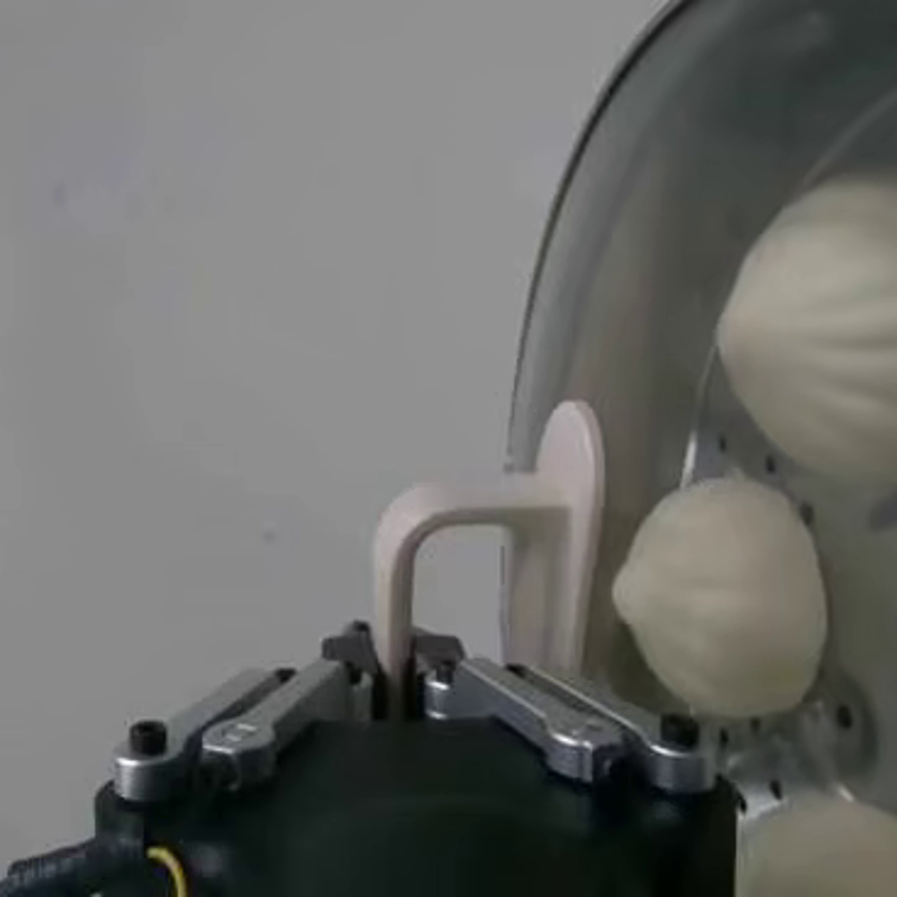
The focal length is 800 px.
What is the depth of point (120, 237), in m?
0.52
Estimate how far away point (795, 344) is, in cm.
18.2
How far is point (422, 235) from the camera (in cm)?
53.8
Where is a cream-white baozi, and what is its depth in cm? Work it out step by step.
Pixel: (720, 595)
Opposite edges: (700, 484), (738, 715)
Size in pixels = √((738 - 700)² + (715 - 484)²) = 234 px
True size ≈ 7.2 cm
Distance = focal length × true size / size in pixels = 800 × 7.2 / 234 = 24.6 cm
